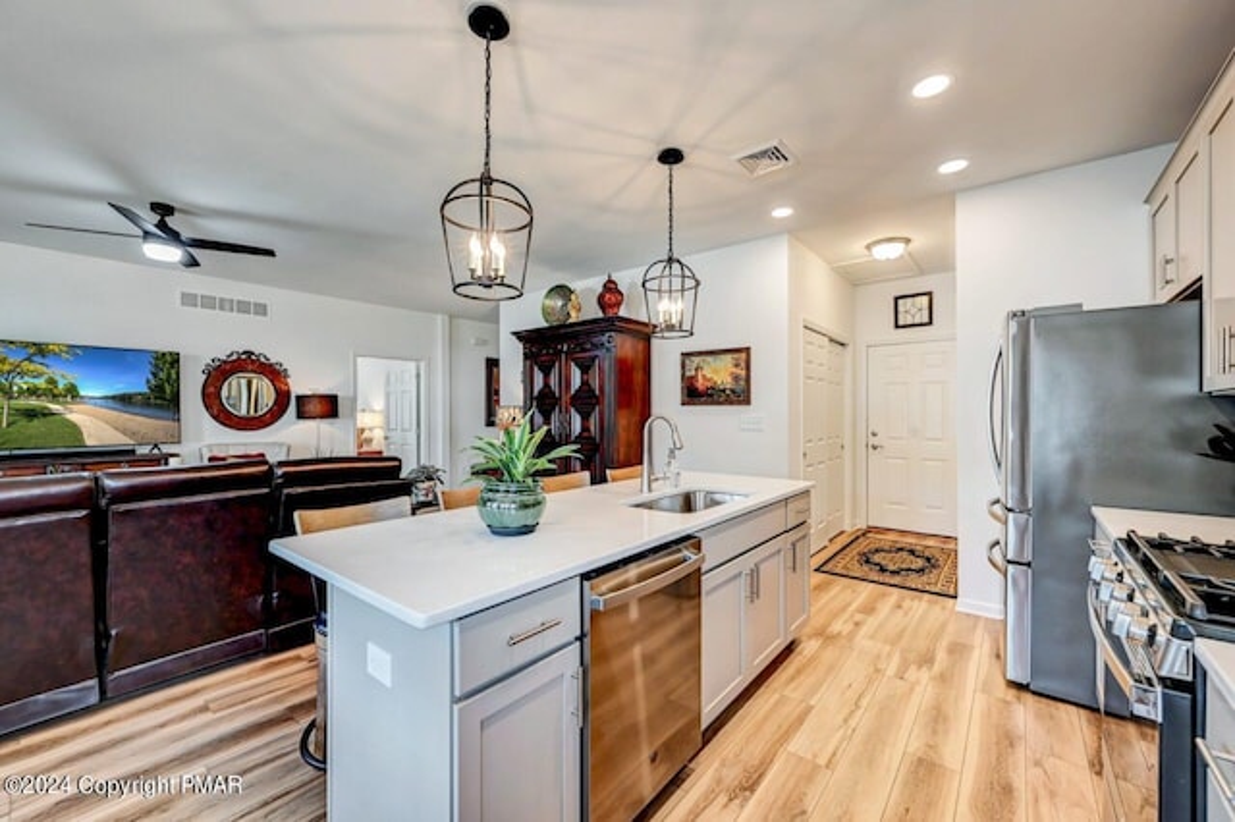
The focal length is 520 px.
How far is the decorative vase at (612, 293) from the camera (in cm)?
475.8
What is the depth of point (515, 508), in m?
1.738
